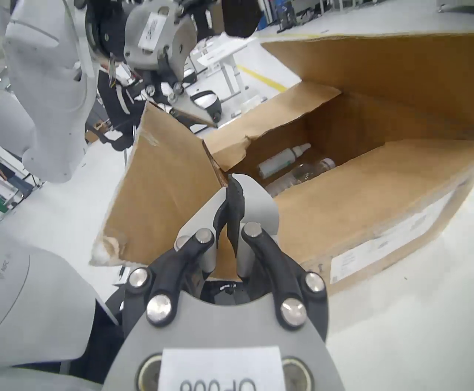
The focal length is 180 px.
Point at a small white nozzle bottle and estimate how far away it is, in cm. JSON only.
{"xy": [283, 159], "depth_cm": 40.7}
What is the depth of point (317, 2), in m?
3.648
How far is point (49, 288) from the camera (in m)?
0.285
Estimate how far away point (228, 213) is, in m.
0.112
